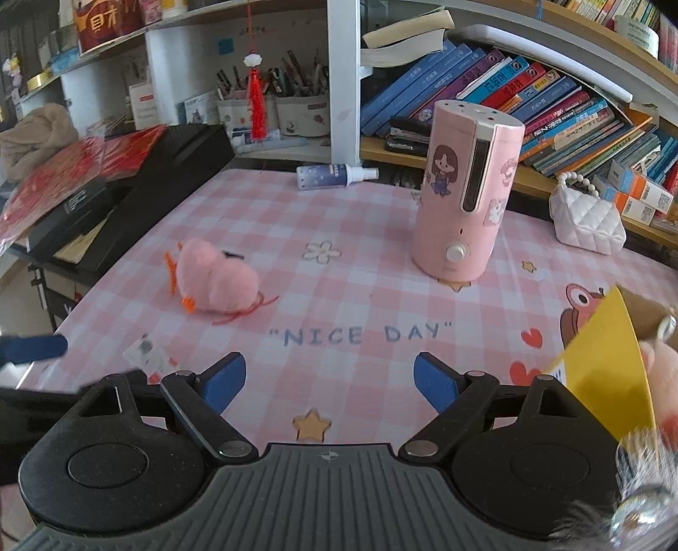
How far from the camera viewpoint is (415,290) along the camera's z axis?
294mm

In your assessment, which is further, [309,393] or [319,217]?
[319,217]

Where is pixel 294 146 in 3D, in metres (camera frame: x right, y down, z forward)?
(-0.063, -0.261, 0.571)

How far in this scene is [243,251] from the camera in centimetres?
34.0

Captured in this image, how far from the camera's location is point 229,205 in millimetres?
415

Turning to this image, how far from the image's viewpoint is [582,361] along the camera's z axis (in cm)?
14.6

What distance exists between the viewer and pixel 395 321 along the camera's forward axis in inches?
10.51

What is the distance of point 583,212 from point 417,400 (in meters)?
0.357

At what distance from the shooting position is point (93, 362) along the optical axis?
0.752 feet

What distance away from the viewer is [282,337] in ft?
0.841

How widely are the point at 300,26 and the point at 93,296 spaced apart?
2.218 feet

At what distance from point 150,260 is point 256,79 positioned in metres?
0.300

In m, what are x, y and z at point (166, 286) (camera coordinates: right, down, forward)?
(-0.167, 0.004, 0.301)

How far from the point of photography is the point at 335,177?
42.8 centimetres

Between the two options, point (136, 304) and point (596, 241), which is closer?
point (136, 304)

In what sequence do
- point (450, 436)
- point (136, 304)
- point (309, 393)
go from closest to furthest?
point (450, 436), point (309, 393), point (136, 304)

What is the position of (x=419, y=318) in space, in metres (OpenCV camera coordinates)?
(0.081, 0.031, 0.269)

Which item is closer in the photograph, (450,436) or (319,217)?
(450,436)

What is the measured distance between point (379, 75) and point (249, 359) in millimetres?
460

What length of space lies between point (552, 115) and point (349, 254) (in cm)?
41.0

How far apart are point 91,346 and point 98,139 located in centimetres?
53.8

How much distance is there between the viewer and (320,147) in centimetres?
56.6

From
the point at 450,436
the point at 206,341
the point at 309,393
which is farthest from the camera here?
the point at 206,341
